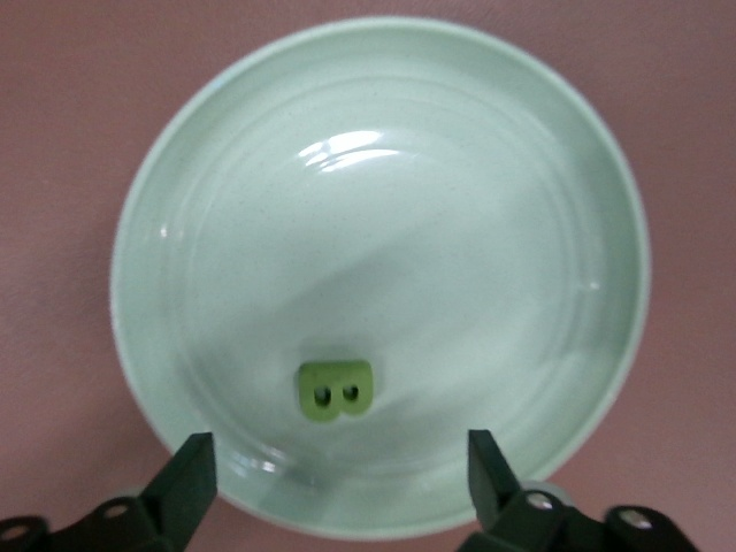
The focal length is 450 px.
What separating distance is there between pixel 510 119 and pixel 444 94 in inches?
1.05

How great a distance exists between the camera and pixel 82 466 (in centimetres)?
19.1

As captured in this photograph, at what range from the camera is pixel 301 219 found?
174 mm

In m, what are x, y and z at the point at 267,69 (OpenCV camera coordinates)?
(-0.033, -0.067, 0.143)

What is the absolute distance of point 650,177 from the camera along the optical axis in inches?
7.38

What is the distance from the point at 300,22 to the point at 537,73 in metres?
0.086

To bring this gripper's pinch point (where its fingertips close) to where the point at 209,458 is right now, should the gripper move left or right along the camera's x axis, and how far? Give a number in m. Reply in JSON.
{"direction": "left", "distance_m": 0.041}

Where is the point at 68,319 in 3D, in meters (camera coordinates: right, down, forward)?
(-0.121, 0.016, 0.176)

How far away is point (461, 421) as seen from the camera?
0.661 ft

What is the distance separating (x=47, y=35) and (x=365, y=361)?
6.54 inches

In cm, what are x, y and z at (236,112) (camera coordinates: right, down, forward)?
(-4.6, -5.7, 15.2)

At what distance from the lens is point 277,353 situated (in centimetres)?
18.5

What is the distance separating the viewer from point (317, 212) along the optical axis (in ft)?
0.570

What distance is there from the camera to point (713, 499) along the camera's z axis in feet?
0.764

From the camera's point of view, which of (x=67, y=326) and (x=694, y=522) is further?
(x=694, y=522)

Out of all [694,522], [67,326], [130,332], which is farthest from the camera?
[694,522]

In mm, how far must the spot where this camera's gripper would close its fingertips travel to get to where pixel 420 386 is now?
47

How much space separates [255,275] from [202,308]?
0.025 meters

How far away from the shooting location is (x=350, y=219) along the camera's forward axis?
176 mm

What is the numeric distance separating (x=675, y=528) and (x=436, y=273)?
11.3cm

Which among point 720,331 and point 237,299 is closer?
point 237,299

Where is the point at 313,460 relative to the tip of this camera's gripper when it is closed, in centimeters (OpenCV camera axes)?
(-1.4, 2.0, 2.9)

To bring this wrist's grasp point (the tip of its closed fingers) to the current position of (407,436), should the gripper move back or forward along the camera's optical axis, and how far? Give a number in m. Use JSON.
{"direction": "forward", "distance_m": 0.037}

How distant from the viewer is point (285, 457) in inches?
7.47

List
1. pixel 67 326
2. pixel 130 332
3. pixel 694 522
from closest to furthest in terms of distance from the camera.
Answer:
1. pixel 130 332
2. pixel 67 326
3. pixel 694 522
